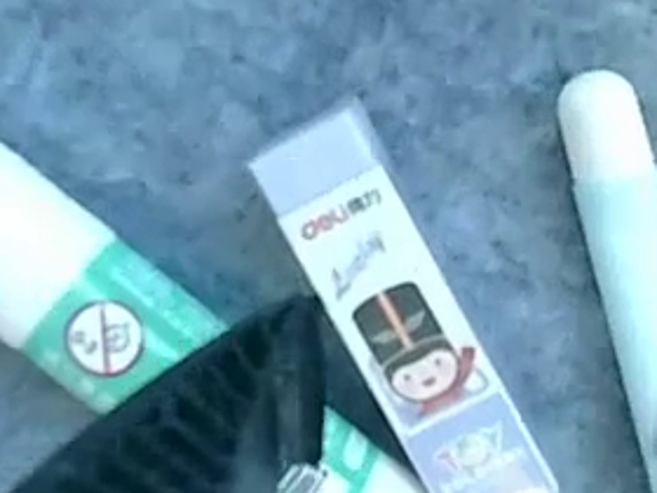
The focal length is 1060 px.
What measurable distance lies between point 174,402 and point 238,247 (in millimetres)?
48

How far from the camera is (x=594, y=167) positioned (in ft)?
0.483

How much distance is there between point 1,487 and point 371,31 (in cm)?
8.6

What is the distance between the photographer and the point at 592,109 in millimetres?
146

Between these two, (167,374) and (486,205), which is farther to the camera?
(486,205)

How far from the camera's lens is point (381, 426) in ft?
0.518

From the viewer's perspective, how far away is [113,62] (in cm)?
15.1

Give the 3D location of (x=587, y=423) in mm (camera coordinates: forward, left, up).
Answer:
(159, -38, -26)

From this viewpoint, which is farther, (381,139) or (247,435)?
(381,139)

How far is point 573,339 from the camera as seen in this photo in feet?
0.513

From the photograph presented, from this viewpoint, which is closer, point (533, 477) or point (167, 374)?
point (167, 374)

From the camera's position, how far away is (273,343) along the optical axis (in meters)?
0.120

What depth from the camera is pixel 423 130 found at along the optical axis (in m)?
0.151

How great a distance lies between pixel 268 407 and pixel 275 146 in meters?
0.038

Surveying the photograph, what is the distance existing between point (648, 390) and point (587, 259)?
0.80 inches

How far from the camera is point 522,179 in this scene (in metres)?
0.152

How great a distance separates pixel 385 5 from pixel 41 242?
0.057 metres

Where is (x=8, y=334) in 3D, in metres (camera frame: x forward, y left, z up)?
(0.144, 0.042, -0.011)

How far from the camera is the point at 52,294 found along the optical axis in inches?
5.55

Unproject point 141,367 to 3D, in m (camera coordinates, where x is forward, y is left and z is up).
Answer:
(0.142, 0.024, -0.015)

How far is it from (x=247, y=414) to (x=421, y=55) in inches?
2.49
